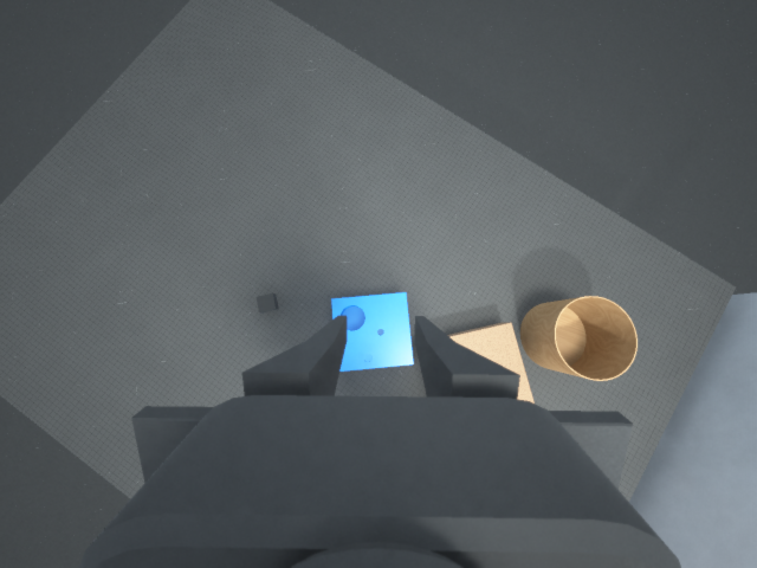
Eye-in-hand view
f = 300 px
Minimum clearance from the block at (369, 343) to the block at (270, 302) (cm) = 9.5
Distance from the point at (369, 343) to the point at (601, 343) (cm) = 35.8
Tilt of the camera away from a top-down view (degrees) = 8
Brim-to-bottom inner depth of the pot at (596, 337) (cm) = 9.4
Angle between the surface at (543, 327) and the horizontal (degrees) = 89
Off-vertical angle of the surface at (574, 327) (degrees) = 90
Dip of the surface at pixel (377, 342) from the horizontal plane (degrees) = 0
